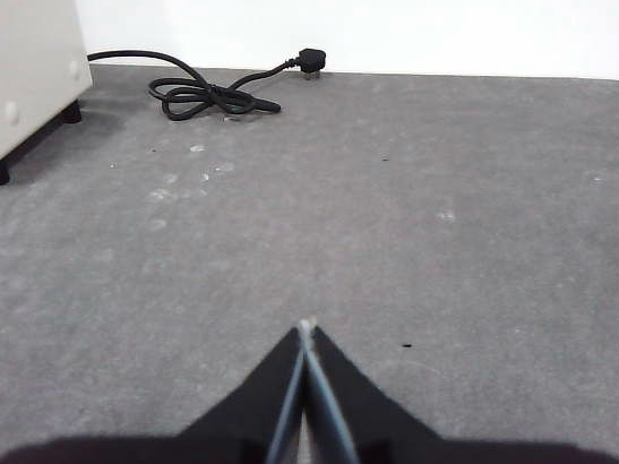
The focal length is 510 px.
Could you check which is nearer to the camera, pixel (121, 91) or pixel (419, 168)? Pixel (419, 168)
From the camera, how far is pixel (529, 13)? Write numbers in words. Six hundred fifty-four millimetres
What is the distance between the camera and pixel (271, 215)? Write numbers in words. Three hundred ninety-eight millimetres
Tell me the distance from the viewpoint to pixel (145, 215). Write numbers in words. Three hundred ninety-two millimetres
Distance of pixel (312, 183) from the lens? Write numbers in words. Four hundred forty-three millimetres
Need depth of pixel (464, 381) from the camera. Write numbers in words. Two hundred sixty-five millimetres
